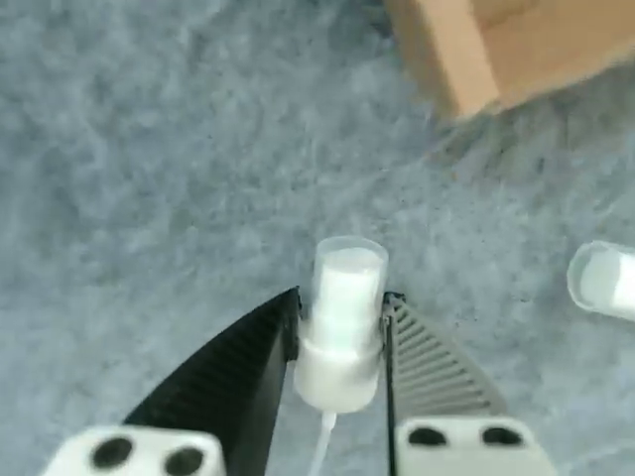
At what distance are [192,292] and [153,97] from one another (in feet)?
0.177

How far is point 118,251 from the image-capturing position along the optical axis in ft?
0.394

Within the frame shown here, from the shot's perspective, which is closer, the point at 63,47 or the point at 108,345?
the point at 63,47

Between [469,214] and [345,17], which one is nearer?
[345,17]

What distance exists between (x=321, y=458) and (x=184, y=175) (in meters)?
0.115

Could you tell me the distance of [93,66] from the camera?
96mm

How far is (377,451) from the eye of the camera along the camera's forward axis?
0.534ft

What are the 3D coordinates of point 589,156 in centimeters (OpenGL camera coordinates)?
(6.4, 1.9, -10.5)

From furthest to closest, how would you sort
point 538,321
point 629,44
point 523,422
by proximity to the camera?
point 523,422 → point 538,321 → point 629,44

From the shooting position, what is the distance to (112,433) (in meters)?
0.077

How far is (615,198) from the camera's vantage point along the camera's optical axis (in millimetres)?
111

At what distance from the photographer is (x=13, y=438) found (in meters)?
0.163

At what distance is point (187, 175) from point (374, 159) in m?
0.045

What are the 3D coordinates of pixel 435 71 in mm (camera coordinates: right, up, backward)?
(16, 22, -61)

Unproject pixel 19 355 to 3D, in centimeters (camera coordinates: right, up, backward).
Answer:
(-9.3, -3.7, -14.1)

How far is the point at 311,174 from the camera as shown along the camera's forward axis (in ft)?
0.356

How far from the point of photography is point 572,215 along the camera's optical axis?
0.113m

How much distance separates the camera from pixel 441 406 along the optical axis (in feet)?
0.284

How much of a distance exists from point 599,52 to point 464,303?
79 mm

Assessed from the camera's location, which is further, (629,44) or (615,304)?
(615,304)

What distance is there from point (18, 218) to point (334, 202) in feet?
0.267

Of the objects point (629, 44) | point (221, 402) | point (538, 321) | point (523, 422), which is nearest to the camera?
point (629, 44)
